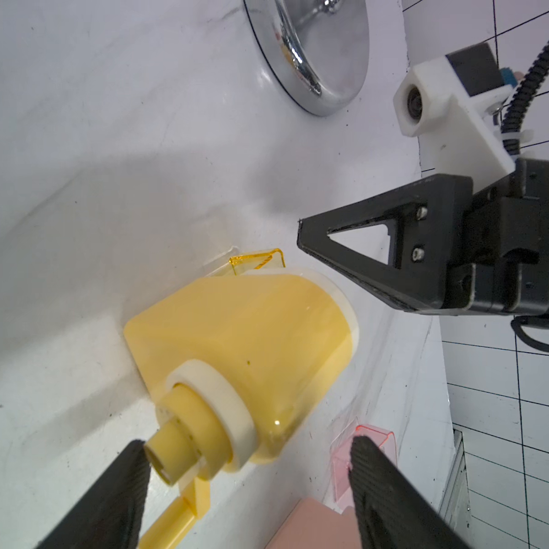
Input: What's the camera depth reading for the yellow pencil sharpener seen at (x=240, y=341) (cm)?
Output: 9.6 cm
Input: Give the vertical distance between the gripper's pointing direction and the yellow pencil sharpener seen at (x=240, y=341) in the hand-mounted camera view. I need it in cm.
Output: Up 2.7 cm
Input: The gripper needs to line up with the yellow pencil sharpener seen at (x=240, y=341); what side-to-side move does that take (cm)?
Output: Right 0.3 cm
